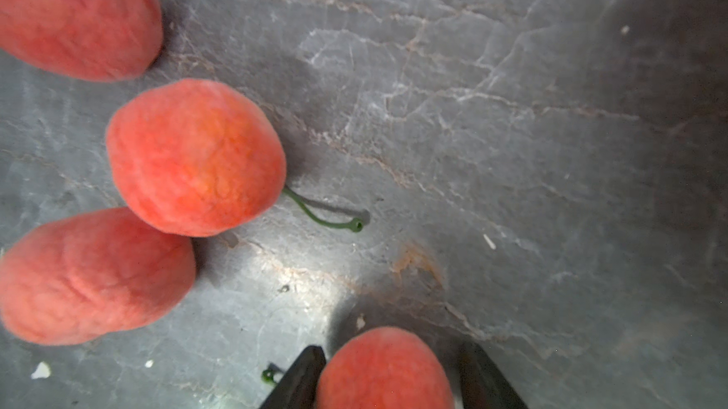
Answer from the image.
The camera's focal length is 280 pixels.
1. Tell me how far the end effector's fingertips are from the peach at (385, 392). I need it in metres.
about 0.024 m
